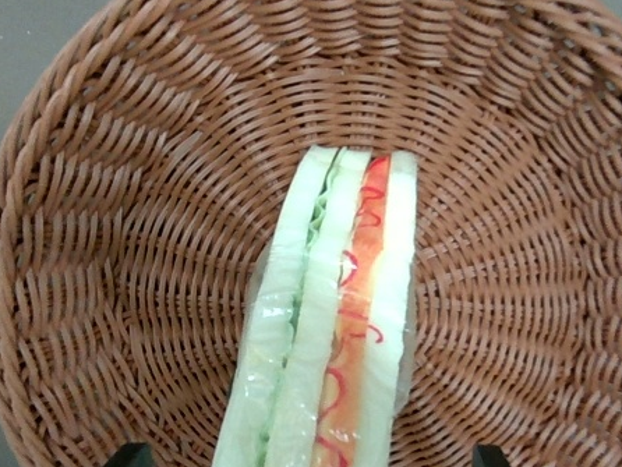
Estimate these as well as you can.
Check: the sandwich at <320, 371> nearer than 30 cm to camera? Yep.
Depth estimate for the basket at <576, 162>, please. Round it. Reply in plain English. 23 cm, roughly.
